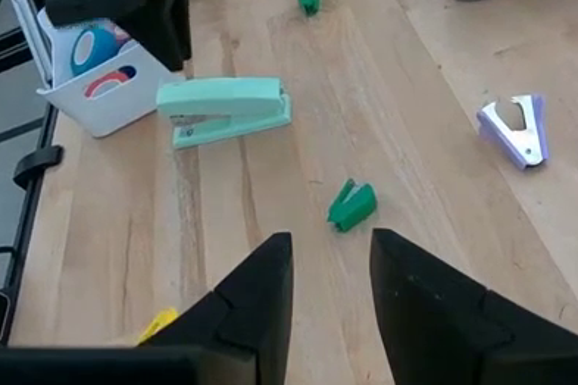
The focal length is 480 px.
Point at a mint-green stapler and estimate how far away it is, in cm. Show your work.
Position in the image: (225, 109)
Opposite edges: (217, 77), (231, 137)
Size in the image = √((231 − 217)² + (137 − 77)²) = 62 px
True size ≈ 5.8 cm
Distance = focal length × true size / size in the image = 480 × 5.8 / 62 = 44.9 cm
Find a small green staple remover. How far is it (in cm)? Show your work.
Position in the image: (353, 203)
Opposite edges: (332, 224), (370, 185)
Size in the image = √((370 − 332)² + (224 − 185)²) = 54 px
True size ≈ 4.0 cm
Distance = focal length × true size / size in the image = 480 × 4.0 / 54 = 35.6 cm
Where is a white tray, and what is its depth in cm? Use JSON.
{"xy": [100, 103], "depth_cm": 49.2}
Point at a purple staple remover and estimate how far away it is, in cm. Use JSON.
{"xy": [515, 137], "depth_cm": 33.9}
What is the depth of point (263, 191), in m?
0.40
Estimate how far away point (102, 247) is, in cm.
42.7
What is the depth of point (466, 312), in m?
0.07
